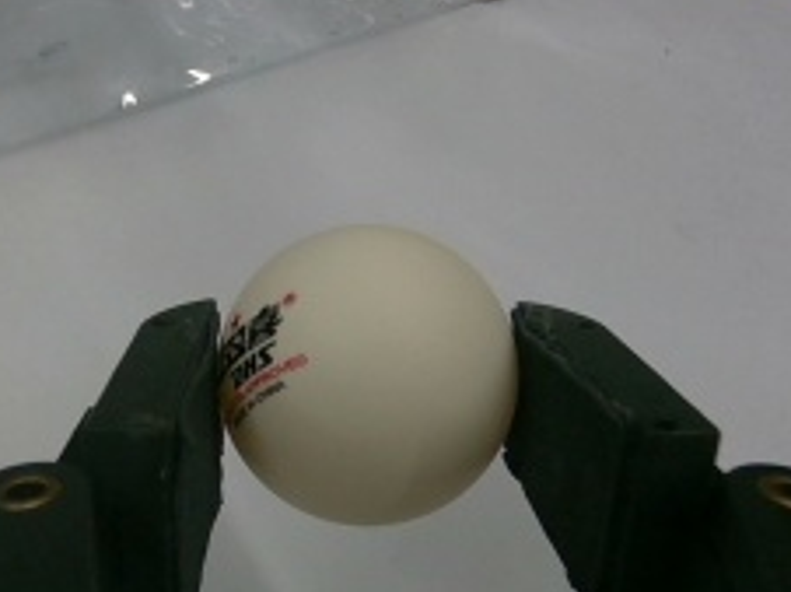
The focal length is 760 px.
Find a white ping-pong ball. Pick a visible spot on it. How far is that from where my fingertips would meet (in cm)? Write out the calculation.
Where the fingertips would meet: at (363, 362), depth ≈ 11.2 cm
White ping-pong ball: at (369, 373), depth ≈ 7.1 cm
Forward = object depth - fingertip depth = 7.1 - 11.2 = -4.1 cm
Right of the fingertips ≈ -0.3 cm
Down from the fingertips ≈ -0.1 cm
Straight-line distance = √(forward² + right² + down²) = √((-4.1)² + (-0.3)² + (-0.1)²) = 4.1 cm
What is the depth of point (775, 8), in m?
0.293
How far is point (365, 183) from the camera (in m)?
0.227
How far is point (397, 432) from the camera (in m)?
0.072
